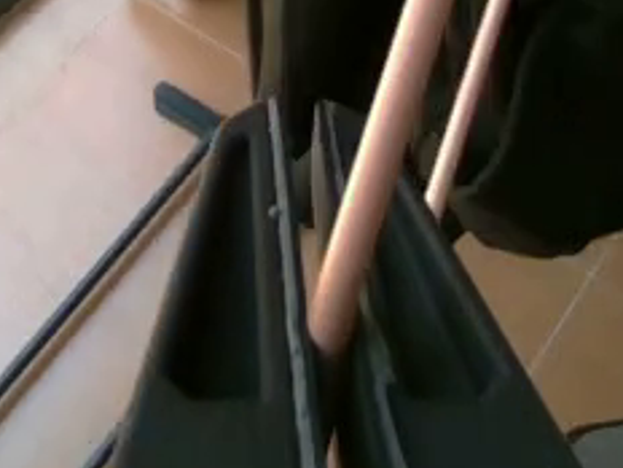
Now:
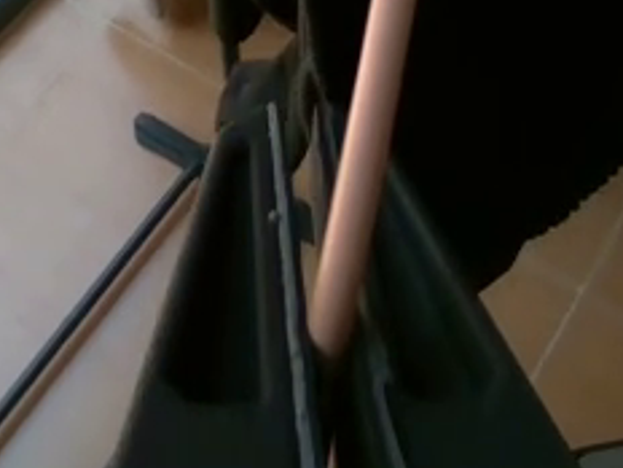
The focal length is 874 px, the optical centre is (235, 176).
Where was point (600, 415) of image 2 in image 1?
[604, 395]
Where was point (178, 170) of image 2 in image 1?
[195, 140]
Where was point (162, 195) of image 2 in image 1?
[178, 164]
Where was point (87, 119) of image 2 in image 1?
[107, 86]
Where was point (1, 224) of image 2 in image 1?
[19, 186]
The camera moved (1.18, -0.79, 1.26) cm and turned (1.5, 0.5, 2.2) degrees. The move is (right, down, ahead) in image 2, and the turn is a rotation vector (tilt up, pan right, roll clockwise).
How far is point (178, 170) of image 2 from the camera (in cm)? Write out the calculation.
Match in image 1: (195, 140)
Lens distortion: small
Corrected for the turn = (195, 140) rotated by (-1.5, -0.5, -2.2) degrees = (186, 165)
Disparity in x = 186 - 178 = 8 px, too small to triangulate
Depth by eye ≈ 127.1 cm
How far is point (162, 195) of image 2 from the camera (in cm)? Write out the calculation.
Match in image 1: (178, 164)
Lens distortion: small
Corrected for the turn = (178, 164) rotated by (-1.5, -0.5, -2.2) degrees = (170, 189)
Disparity in x = 170 - 162 = 8 px, too small to triangulate
Depth by eye ≈ 125.1 cm
